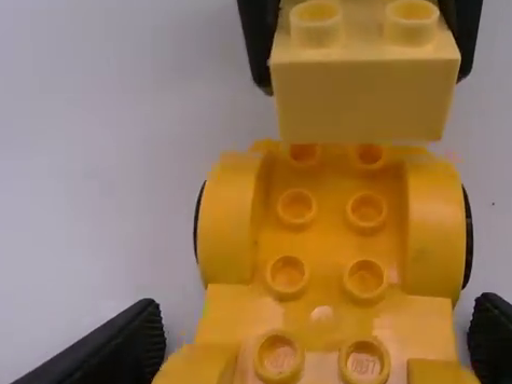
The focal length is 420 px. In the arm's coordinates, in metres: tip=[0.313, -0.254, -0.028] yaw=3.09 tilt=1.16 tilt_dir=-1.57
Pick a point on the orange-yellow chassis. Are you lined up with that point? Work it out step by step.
Orange-yellow chassis: at (322, 303)
Going straight down, the gripper lands at: (317, 319)
Offset right in the picture ≈ 0.002 m
Offset up in the picture ≈ 0.000 m
Picture right, in the arm's axes = (cos(yaw), sin(yaw)) = (cos(3.09), sin(3.09)) = (-0.999, 0.052)
Picture up, in the arm's axes = (-sin(yaw), cos(yaw)) = (-0.052, -0.999)
Move = offset right × picture right + offset up × picture up = 0.002 × (-0.999, 0.052) + 0.000 × (-0.052, -0.999) = (-0.002, 0.000) m
Target = tip + move = (0.313, -0.254) + (-0.002, 0.000) = (0.311, -0.254) m
Length of the move = √((-0.002)² + 0.000²) = 0.002 m
Lined up (within 0.02 m)? 0.002 < 0.02, so yes
